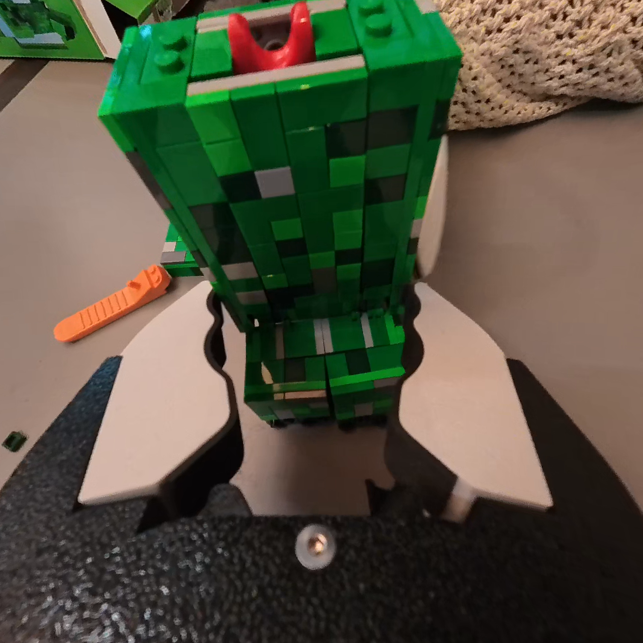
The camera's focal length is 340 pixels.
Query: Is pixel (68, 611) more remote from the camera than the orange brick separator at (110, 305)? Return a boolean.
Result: false
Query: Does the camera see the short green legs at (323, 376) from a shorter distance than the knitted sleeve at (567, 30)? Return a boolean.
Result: true
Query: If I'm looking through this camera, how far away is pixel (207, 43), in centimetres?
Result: 6.6 cm.
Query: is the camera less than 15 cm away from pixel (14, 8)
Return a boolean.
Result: false
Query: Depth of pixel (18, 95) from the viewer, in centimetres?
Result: Maybe 33.2 cm.
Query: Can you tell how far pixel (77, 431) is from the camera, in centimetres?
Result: Maybe 6.9 cm.
